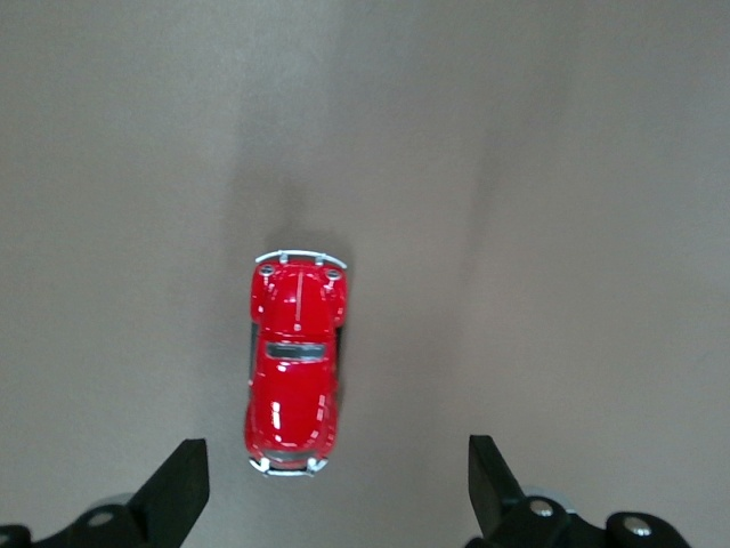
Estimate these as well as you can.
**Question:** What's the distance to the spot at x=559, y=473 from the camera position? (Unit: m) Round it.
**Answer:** 0.27m

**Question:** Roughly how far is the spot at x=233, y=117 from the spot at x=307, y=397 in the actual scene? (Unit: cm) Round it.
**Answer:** 14cm

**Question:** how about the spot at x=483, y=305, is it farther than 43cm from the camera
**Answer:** no

